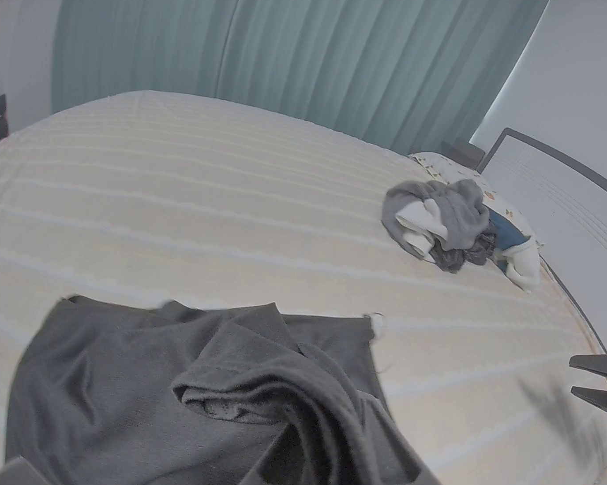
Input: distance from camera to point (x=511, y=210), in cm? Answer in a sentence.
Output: Judging by eye, point (x=511, y=210) is 68.6 centimeters from the camera.
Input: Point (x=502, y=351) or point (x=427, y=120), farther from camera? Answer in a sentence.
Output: Depth comparison of point (x=502, y=351) and point (x=427, y=120): the farther is point (x=427, y=120).
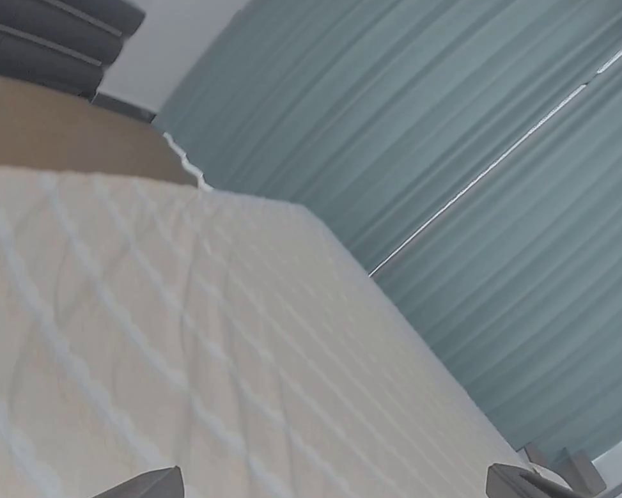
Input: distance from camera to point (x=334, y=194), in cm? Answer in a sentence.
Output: Judging by eye, point (x=334, y=194) is 169.3 centimeters from the camera.
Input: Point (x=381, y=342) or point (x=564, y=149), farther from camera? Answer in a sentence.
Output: Depth comparison of point (x=381, y=342) and point (x=564, y=149): the farther is point (x=564, y=149).
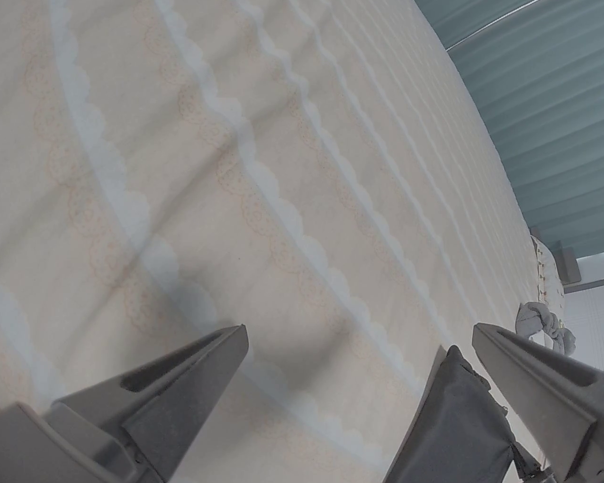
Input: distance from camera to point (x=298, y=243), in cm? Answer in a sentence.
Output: Judging by eye, point (x=298, y=243) is 16.0 centimeters from the camera.
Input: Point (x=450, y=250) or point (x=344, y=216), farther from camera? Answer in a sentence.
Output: Depth comparison of point (x=450, y=250) and point (x=344, y=216): the farther is point (x=450, y=250).
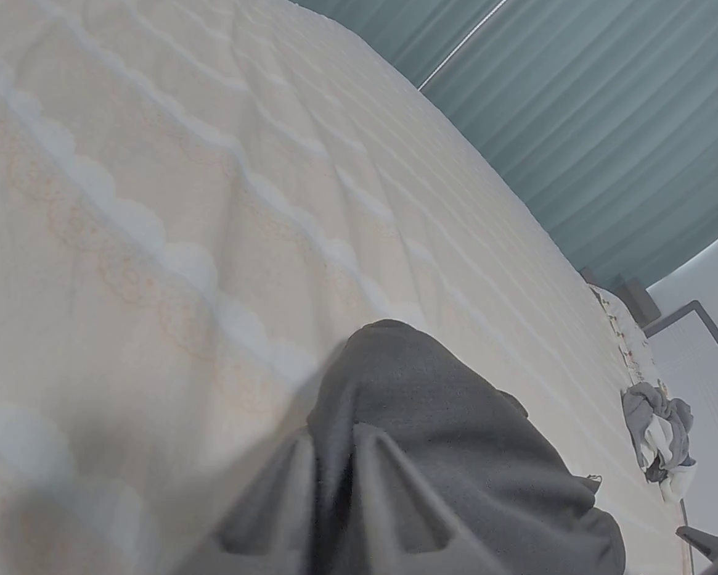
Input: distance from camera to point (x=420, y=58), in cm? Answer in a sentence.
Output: Judging by eye, point (x=420, y=58) is 125.3 centimeters from the camera.
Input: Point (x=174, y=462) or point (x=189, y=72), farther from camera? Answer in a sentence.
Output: Depth comparison of point (x=174, y=462) and point (x=189, y=72): the farther is point (x=189, y=72).
